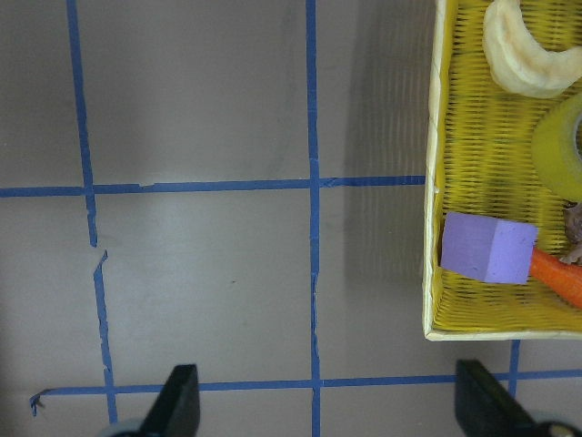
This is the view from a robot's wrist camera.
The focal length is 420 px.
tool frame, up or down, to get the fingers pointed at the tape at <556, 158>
Up.
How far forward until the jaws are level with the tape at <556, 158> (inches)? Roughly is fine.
Approximately 10 in.
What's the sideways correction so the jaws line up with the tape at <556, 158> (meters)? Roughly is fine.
Right: 0.24 m.
